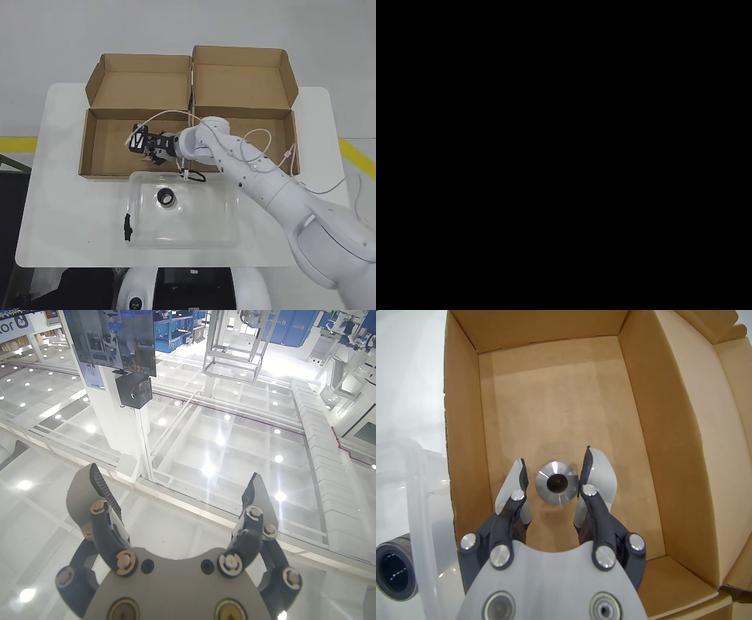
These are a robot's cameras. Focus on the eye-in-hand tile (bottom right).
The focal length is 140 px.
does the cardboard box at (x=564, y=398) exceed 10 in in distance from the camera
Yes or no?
No.

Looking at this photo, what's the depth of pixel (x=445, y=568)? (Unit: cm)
Somewhere near 16.0 cm.

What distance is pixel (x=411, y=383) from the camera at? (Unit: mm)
It's 186 mm away.

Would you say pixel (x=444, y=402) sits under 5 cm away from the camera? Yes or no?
No.

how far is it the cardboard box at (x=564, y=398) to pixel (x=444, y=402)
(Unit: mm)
I'd say 126 mm.

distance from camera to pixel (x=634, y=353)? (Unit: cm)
About 16.6 cm.

